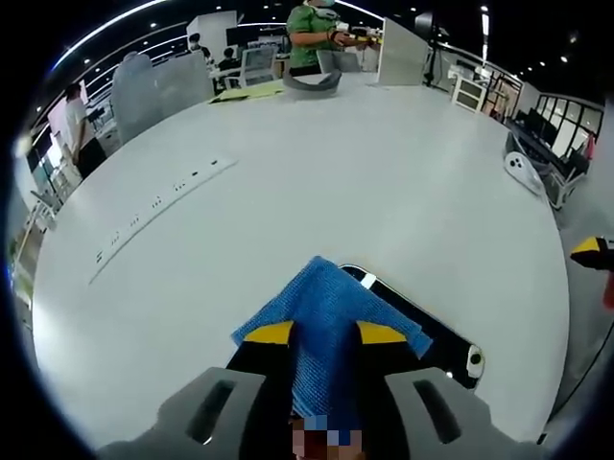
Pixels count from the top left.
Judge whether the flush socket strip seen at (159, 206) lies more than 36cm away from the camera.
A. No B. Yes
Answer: A
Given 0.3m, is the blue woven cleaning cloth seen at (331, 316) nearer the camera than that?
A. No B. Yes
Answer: B
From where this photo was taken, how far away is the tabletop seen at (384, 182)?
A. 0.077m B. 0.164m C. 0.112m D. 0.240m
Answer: D
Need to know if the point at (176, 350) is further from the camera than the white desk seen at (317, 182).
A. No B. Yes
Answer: A
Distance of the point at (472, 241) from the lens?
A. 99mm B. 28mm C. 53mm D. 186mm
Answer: D
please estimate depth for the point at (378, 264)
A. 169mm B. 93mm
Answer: A
